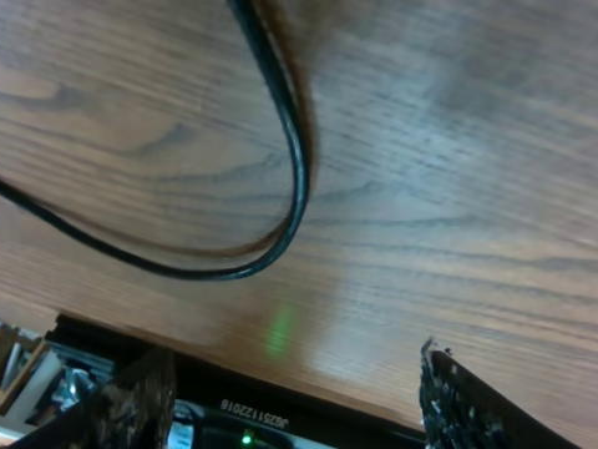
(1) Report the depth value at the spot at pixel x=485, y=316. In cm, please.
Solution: about 16.2 cm
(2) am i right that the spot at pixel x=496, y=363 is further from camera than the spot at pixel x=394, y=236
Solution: yep
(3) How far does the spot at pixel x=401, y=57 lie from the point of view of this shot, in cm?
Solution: about 9.6 cm
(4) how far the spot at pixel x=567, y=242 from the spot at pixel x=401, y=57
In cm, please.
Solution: about 7.9 cm
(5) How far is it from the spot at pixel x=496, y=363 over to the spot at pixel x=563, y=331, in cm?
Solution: about 4.0 cm
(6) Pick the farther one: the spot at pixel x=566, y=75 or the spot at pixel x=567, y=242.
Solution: the spot at pixel x=567, y=242
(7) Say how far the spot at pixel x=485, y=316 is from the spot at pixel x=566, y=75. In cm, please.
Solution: about 10.3 cm
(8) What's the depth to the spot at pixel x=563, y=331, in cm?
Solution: about 15.6 cm
